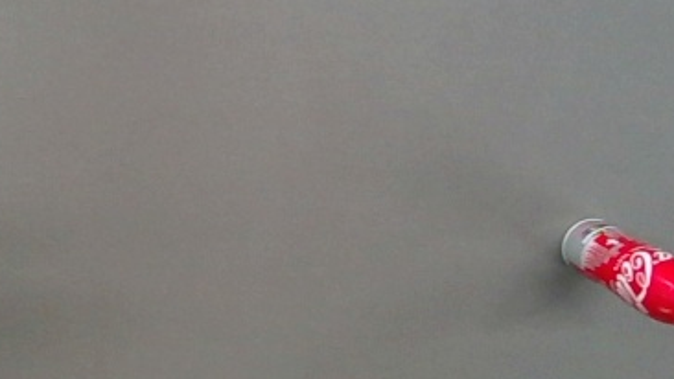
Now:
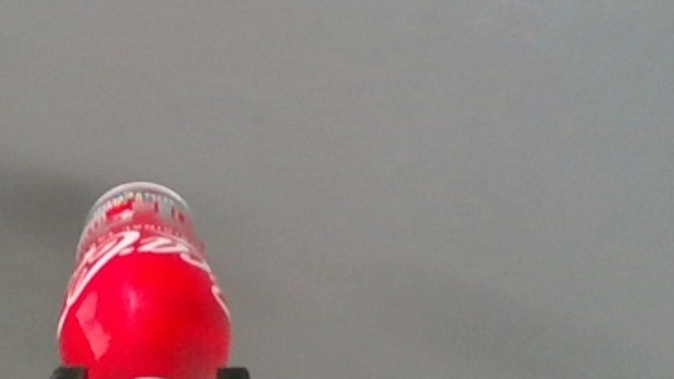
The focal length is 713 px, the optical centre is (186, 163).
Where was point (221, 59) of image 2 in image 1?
[388, 78]
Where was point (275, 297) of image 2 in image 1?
[470, 263]
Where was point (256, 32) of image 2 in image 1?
[412, 48]
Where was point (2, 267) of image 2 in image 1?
[237, 306]
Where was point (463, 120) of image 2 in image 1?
[590, 75]
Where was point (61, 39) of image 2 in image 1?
[250, 97]
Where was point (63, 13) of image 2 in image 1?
[247, 75]
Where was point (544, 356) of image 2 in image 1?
out of view
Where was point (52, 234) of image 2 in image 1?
[274, 265]
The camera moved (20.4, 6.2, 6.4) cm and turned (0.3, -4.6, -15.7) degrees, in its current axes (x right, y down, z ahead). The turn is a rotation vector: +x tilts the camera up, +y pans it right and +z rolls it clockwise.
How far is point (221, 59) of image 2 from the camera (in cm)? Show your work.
In image 1: (388, 78)
Lens distortion: small
With the camera's turn undone = (388, 78) rotated by (-0.3, 4.6, 15.7) degrees = (466, 147)
Shift in x = 466 − 221 = 245 px
Pixels from centre = 466 − 186 = 280 px
Depth = (focal length × move right − pixels from centre × move ahead) ÷ shift = (713 × 20.4 − 280 × 6.4) ÷ 245 = (14545.2 − 1792) ÷ 245 = 12753.2 ÷ 245 = 52.1 cm
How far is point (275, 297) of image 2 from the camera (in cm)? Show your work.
In image 1: (470, 263)
Lens distortion: small
With the camera's turn undone = (470, 263) rotated by (-0.3, 4.6, 15.7) degrees = (498, 354)
Shift in x = 498 − 275 = 223 px
Pixels from centre = 498 − 186 = 312 px
Depth = (focal length × move right − pixels from centre × move ahead) ÷ shift = (713 × 20.4 − 312 × 6.4) ÷ 223 = (14545.2 − 1996.8) ÷ 223 = 12548.4 ÷ 223 = 56.3 cm
